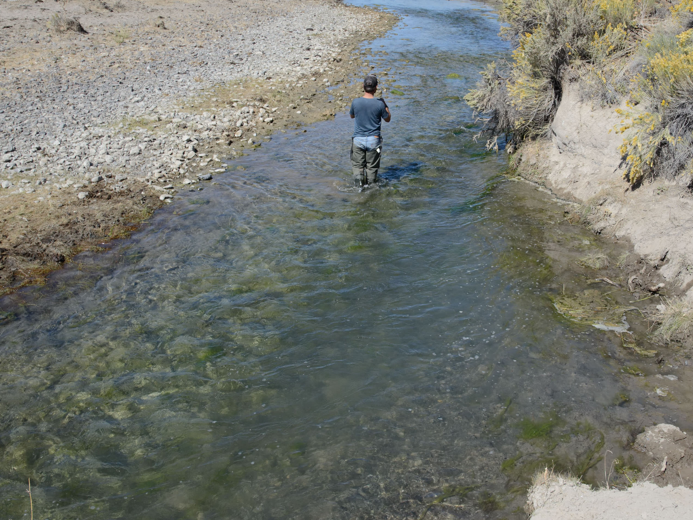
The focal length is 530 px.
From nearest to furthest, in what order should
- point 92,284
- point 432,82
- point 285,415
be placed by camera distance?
1. point 285,415
2. point 92,284
3. point 432,82

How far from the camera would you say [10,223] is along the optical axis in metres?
7.67

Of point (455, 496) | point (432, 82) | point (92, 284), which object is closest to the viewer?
point (455, 496)

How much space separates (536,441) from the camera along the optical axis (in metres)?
4.28

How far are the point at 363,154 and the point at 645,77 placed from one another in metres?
4.51

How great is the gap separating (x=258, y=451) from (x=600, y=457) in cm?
271

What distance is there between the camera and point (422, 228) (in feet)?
25.9

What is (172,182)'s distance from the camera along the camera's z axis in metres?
9.39

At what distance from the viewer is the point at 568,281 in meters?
6.37

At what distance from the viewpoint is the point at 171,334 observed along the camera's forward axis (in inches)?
227

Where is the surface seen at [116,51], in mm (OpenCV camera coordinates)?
(-6587, -6070, 16068)

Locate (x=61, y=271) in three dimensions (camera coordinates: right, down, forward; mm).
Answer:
(-3462, 128, 6946)

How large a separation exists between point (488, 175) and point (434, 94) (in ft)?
19.7

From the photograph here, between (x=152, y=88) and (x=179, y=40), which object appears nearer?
(x=152, y=88)

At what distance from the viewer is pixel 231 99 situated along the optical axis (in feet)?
43.1

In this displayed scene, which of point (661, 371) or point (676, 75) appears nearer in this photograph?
point (661, 371)

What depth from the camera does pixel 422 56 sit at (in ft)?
63.5

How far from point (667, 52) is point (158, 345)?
25.6ft

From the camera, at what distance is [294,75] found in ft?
51.2

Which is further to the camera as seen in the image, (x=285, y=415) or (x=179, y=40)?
(x=179, y=40)

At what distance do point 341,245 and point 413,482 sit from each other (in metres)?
3.96

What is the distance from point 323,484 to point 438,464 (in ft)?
2.94

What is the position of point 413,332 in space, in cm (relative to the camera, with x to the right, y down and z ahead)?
(73, 77, 570)
